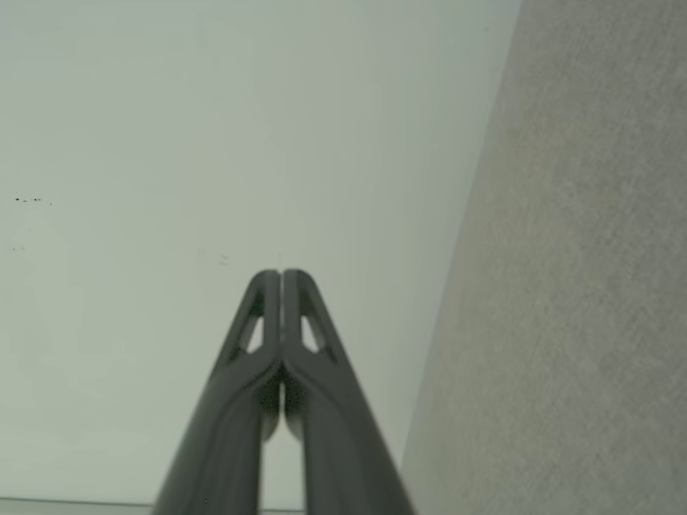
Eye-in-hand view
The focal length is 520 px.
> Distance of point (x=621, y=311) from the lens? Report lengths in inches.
8.6
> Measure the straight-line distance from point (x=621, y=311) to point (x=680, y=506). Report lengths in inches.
2.8
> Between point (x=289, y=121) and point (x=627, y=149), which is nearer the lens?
point (x=627, y=149)
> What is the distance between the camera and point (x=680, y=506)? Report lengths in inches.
7.5
